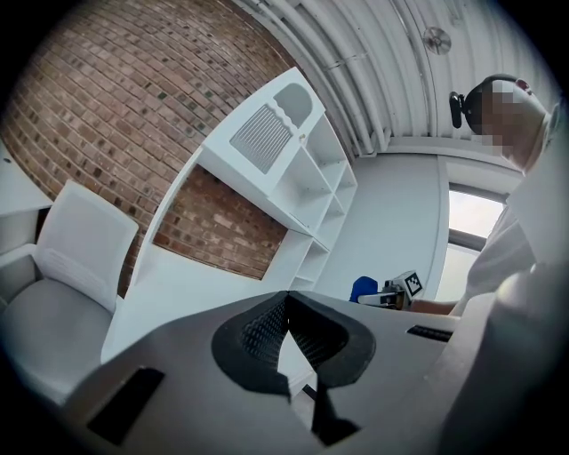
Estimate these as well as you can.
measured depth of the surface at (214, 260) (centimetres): 73.4
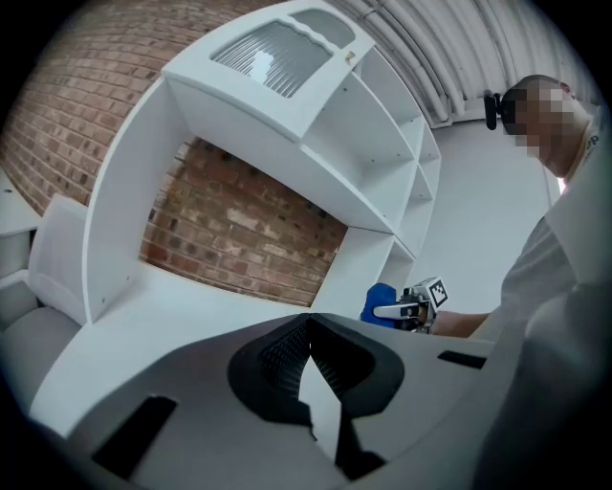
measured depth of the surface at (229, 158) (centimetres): 42.2
